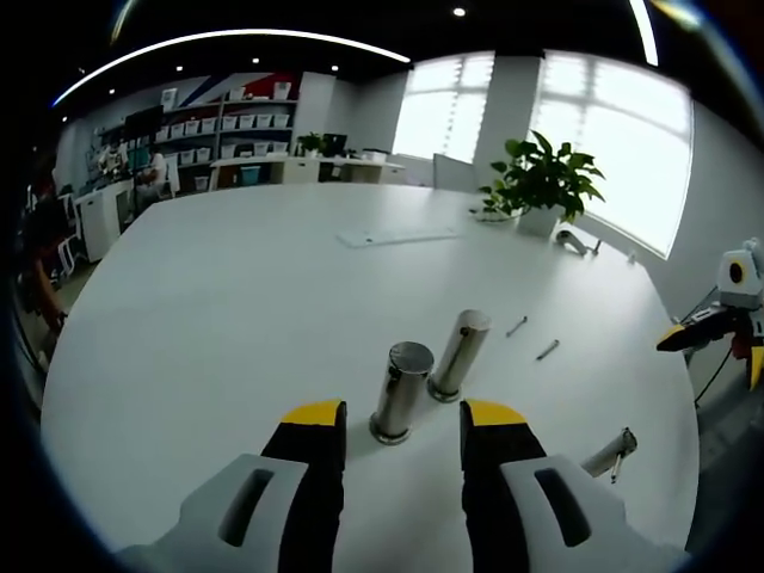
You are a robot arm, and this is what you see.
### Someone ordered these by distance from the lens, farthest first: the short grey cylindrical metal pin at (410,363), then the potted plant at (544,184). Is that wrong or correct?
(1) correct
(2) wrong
(2)

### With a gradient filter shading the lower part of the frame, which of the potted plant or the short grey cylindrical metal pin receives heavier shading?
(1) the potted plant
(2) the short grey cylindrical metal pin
(2)

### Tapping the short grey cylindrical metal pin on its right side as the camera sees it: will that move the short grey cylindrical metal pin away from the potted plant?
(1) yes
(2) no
(1)

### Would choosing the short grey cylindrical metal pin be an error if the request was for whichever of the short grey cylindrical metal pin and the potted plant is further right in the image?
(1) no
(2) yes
(2)

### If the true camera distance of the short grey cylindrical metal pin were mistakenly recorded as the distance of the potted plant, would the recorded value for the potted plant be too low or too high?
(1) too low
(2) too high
(1)

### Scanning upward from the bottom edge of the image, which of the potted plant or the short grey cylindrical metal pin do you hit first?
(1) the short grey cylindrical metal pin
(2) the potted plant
(1)

